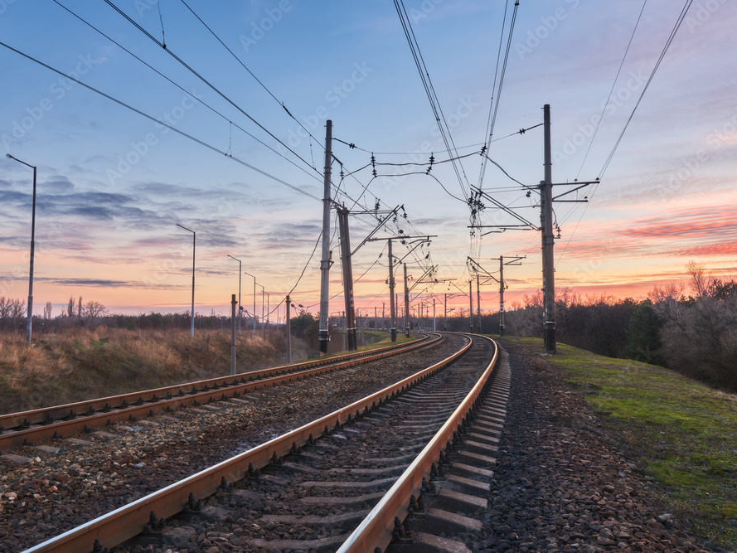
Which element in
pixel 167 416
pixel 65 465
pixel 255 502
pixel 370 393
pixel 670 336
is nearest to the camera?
pixel 255 502

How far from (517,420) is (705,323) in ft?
123

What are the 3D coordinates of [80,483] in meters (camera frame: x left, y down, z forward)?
(3.22, 2.32, 5.75)

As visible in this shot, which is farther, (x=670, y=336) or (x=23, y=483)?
(x=670, y=336)

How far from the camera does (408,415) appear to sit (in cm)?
973

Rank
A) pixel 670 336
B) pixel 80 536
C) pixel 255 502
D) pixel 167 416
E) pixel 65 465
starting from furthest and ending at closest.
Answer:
pixel 670 336 > pixel 167 416 > pixel 65 465 > pixel 255 502 > pixel 80 536

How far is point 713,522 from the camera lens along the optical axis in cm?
478

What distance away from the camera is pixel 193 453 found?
23.1 feet

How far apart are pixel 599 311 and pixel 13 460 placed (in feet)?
223

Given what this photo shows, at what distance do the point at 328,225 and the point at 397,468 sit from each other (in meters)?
21.2

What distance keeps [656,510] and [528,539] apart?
1.69m

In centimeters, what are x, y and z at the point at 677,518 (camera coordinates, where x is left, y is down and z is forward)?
(-296, 232, 487)

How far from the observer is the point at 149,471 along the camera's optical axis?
6.25 metres

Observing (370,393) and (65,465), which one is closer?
(65,465)

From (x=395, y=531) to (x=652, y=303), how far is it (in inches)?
2220

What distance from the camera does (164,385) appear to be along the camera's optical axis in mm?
21373

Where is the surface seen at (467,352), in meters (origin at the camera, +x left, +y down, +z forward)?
(-5.67, 4.36, 29.10)

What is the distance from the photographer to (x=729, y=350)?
114 ft

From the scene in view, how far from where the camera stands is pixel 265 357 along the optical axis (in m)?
37.1

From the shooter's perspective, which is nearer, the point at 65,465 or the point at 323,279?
the point at 65,465

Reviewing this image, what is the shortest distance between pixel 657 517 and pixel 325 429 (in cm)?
483

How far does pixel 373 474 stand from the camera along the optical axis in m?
5.96

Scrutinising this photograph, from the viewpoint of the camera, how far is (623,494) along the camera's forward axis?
5238 mm
